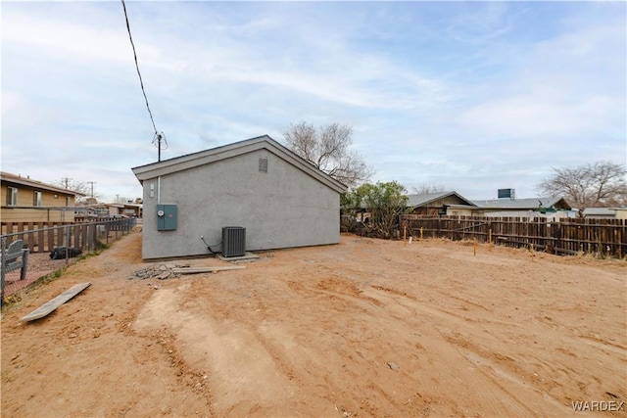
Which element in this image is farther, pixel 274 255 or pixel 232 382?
pixel 274 255

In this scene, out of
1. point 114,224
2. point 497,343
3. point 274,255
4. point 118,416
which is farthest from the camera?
point 114,224

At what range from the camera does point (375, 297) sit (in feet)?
17.1

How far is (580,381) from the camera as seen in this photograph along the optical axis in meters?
2.77

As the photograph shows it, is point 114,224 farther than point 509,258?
Yes

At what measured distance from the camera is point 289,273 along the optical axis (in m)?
6.91

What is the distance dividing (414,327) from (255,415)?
8.76ft

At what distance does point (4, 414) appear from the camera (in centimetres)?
211

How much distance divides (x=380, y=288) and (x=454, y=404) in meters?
3.48

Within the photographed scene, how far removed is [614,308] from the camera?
4.91m

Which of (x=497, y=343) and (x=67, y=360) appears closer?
(x=67, y=360)

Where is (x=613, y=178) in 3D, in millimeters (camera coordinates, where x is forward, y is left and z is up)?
(27203, -31548, 3191)

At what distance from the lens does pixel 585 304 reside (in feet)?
16.6

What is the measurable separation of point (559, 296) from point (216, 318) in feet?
22.8

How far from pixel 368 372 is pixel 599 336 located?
378cm

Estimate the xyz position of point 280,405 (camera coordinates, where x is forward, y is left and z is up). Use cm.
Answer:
(222, 28, -169)

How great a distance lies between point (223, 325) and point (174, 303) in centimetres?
149

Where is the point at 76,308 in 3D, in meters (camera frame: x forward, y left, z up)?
(4.24, 3.87, -1.64)

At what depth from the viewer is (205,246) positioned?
8953 mm

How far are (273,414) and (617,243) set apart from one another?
13.7 metres

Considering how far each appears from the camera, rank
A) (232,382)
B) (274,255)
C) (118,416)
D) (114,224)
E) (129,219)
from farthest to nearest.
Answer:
(129,219)
(114,224)
(274,255)
(232,382)
(118,416)

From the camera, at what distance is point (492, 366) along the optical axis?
2949 mm

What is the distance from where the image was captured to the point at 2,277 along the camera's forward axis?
4516mm
